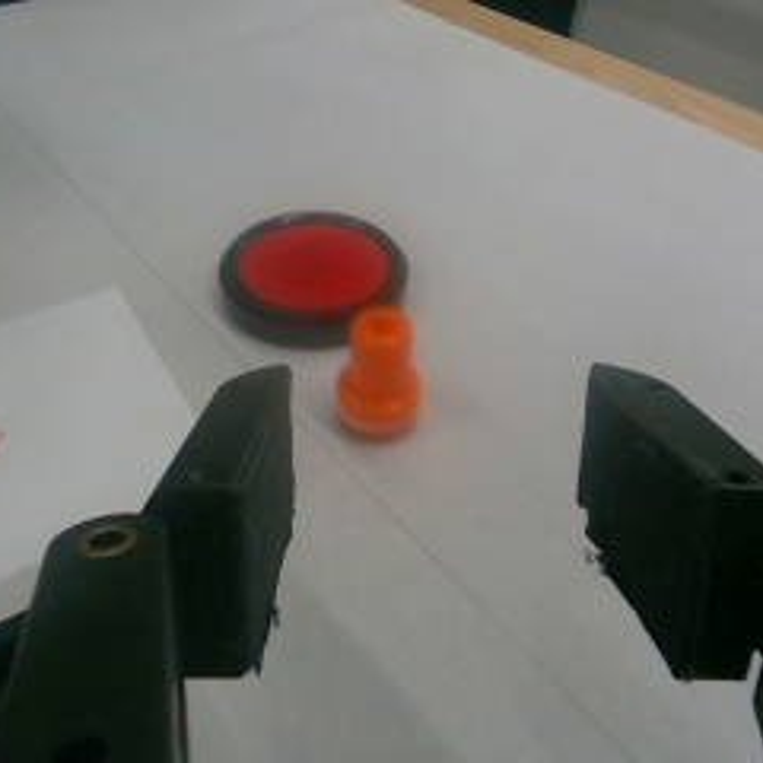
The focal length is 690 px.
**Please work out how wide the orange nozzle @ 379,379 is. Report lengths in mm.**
22

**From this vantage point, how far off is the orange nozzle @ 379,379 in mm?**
198

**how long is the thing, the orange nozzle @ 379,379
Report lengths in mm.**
38

